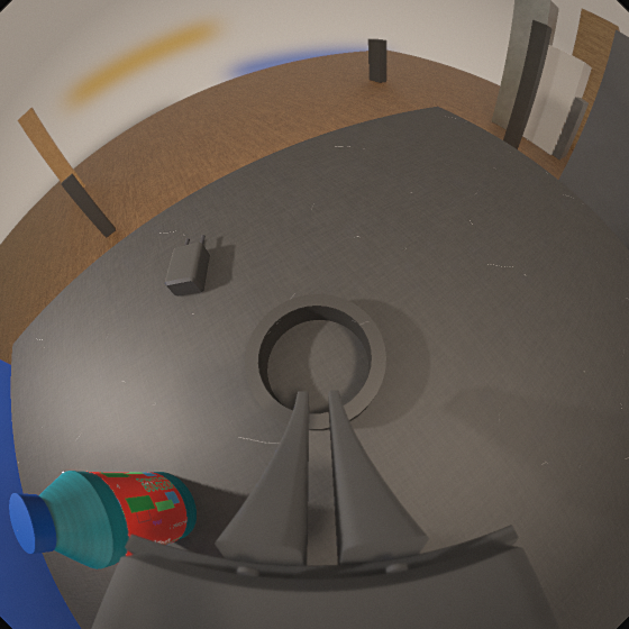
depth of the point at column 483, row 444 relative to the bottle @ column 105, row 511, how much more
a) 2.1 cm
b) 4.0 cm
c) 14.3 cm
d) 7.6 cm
d)
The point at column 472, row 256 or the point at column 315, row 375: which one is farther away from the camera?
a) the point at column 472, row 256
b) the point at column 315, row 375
a)
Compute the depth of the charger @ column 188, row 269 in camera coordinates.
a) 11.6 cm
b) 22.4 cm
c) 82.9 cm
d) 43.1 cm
b)
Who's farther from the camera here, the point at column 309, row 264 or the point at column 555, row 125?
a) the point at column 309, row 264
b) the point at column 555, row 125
b)
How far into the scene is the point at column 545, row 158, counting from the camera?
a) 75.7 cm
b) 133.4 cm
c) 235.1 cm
b)
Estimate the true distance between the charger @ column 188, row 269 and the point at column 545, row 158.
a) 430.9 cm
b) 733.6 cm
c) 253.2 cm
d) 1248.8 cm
c)
